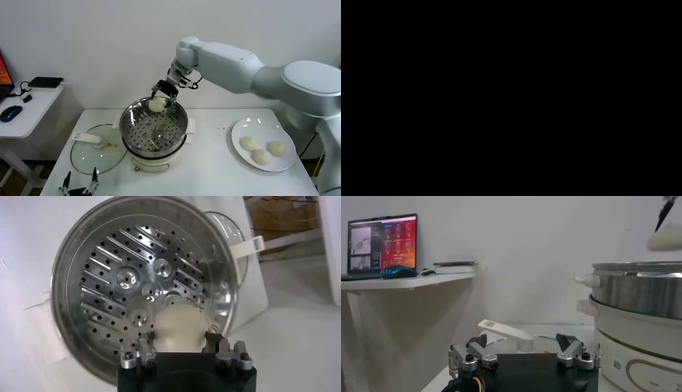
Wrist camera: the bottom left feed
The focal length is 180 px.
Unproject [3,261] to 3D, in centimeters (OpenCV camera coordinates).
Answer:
(-34.6, -7.4, 35.7)

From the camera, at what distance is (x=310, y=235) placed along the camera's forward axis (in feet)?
3.545

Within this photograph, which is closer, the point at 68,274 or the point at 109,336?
the point at 68,274

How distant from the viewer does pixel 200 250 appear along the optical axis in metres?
0.376

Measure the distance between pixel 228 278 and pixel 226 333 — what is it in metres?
0.105

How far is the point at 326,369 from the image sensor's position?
381mm

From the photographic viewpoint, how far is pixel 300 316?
57.7 centimetres

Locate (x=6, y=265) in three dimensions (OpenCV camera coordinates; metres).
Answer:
(-0.342, -0.066, 0.360)

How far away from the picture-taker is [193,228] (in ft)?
1.109

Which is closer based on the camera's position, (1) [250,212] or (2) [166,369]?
(2) [166,369]

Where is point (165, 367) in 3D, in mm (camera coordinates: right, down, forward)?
(-5, 60, 149)

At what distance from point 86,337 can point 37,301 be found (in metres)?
0.184

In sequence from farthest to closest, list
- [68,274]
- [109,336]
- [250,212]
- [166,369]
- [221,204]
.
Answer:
[250,212]
[221,204]
[109,336]
[68,274]
[166,369]

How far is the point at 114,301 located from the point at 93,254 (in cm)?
8.8

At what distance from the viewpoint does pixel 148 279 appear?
340mm

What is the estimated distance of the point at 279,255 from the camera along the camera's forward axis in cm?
134.3

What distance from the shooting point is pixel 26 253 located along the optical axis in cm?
37.3

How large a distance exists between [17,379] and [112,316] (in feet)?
0.898

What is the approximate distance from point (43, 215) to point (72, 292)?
0.235 m

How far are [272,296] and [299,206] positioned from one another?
6.475 feet

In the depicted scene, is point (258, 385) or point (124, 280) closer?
point (124, 280)

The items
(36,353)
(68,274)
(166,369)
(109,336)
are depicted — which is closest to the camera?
(166,369)

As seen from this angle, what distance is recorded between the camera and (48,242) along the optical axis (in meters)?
0.389
